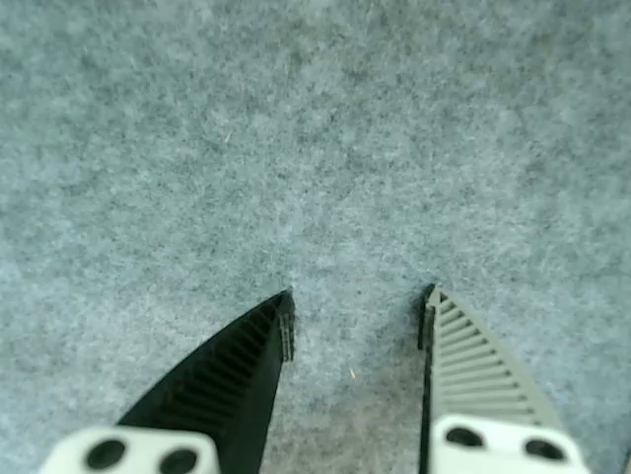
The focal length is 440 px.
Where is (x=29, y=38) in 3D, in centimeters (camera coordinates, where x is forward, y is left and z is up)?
(13.5, 8.6, 6.0)

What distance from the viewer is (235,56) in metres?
0.136

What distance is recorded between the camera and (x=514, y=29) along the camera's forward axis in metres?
0.132

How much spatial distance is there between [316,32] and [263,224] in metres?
0.061

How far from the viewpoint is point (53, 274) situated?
0.152 meters

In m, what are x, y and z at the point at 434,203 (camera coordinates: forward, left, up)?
(0.144, -0.040, 0.010)

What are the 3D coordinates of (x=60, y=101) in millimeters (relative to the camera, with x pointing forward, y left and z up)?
(139, 79, 41)

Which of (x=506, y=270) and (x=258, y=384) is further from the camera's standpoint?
(x=506, y=270)

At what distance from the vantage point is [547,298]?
15.0 cm

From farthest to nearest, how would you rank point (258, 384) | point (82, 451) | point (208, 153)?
point (208, 153) → point (258, 384) → point (82, 451)

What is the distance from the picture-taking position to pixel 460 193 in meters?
0.143

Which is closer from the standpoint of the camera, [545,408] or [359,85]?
[545,408]

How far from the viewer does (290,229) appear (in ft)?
0.485

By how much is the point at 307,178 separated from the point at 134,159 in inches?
2.19

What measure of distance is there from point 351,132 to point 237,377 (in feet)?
0.266

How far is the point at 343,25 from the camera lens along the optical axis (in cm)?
13.3

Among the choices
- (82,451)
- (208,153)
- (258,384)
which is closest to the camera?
(82,451)

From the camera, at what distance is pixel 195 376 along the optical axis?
0.094 meters

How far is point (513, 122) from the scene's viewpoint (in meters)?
0.138

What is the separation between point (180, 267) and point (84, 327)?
1.63 inches

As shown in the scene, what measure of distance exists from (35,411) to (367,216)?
0.463ft

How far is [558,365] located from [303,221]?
0.336 feet

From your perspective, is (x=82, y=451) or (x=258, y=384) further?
(x=258, y=384)
